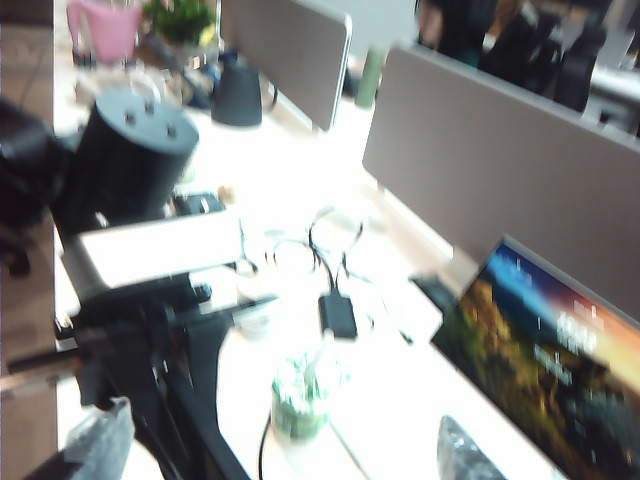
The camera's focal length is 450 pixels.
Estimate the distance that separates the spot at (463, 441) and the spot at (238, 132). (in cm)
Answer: I get 129.2 centimeters.
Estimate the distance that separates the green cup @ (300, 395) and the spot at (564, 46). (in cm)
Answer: I get 381.4 centimeters.
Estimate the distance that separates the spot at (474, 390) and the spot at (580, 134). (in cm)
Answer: I get 39.5 centimeters.
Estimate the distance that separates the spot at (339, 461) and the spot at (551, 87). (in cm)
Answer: I get 374.8 centimeters.
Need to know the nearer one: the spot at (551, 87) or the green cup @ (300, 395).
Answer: The green cup @ (300, 395) is closer.
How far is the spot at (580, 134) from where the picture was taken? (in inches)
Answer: I'd estimate 25.8 inches.
